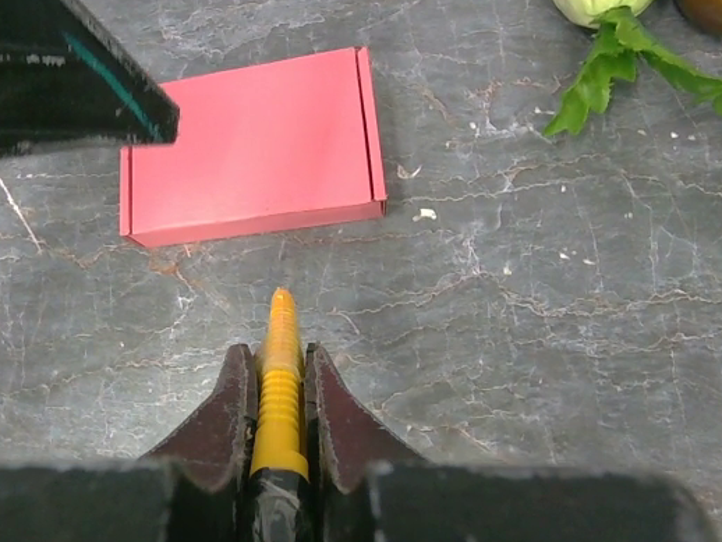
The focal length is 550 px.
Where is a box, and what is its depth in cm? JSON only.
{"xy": [276, 148], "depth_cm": 25.9}
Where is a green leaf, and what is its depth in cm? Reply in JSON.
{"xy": [611, 60], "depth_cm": 23.4}
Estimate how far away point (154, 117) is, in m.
0.164
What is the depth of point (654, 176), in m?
0.247
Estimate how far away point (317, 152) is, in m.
0.255
